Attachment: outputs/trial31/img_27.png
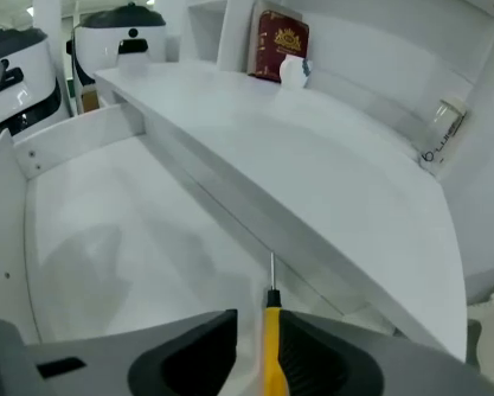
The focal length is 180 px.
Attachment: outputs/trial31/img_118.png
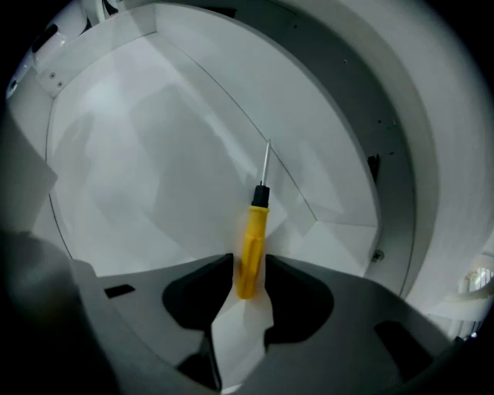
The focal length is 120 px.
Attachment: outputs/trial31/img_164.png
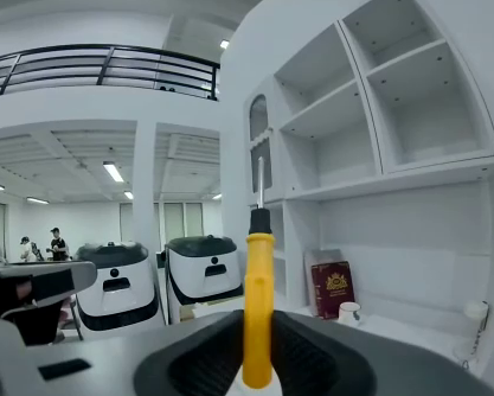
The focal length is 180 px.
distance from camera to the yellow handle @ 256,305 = 4 inches
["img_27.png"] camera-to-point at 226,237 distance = 9 inches
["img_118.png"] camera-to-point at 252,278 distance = 4 inches
